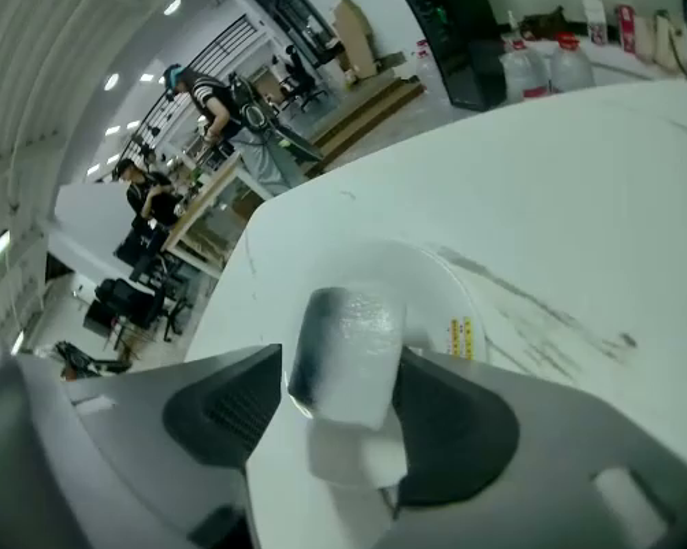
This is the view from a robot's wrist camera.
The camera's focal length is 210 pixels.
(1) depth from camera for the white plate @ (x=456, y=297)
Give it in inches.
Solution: 4.8 inches
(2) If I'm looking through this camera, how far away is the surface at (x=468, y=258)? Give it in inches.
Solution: 5.1 inches
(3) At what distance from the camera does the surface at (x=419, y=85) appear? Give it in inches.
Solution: 71.9 inches
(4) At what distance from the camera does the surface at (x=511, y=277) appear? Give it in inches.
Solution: 4.3 inches
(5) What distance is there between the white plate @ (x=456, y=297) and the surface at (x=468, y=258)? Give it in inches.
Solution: 1.2 inches
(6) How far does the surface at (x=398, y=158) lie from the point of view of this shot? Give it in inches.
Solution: 8.6 inches
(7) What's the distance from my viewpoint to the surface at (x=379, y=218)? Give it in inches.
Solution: 7.6 inches
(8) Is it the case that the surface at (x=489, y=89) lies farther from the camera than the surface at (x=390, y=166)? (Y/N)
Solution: Y
